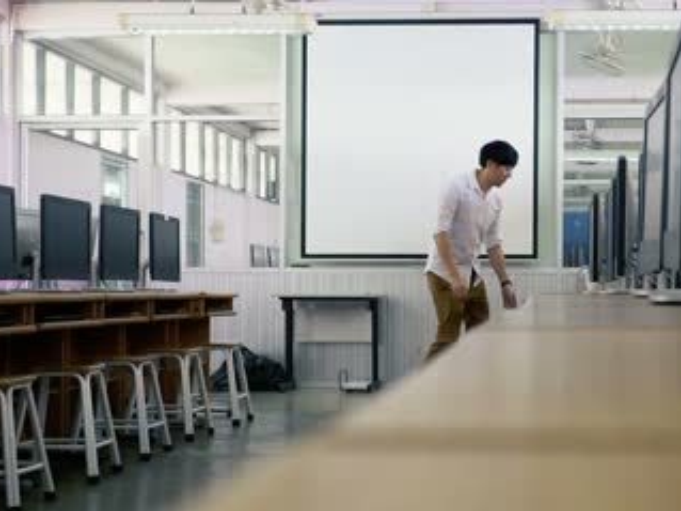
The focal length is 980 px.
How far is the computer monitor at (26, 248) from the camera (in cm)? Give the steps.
Endpoints: (28, 208), (28, 278)
Physical size ≈ 33.7 cm
Apparent size = 278 - 208 = 70 px
Depth = focal length * physical size / apparent size = 980 * 33.7 / 70 = 471.8 cm
